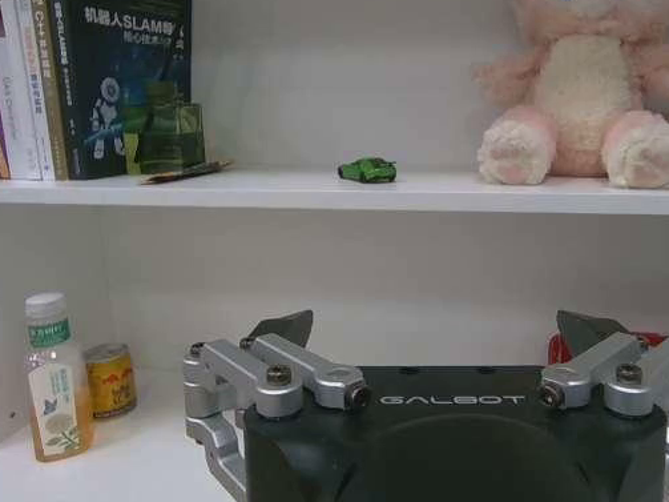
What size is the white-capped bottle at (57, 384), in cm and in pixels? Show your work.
Actual span ≈ 20.6 cm
Edge pixels: (46, 293), (66, 455)
Apparent span = sqrt((66 - 46)^2 + (455 - 293)^2) = 163 px
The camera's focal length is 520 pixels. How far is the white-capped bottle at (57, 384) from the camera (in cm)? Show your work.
Distance from the camera = focal length * actual span / apparent span = 520 * 20.6 / 163 = 65.7 cm
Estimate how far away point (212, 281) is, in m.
0.825
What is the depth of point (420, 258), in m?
0.749
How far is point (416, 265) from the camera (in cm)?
75.2
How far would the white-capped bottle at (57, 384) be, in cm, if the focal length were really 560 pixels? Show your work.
Distance from the camera = focal length * actual span / apparent span = 560 * 20.6 / 163 = 70.8 cm
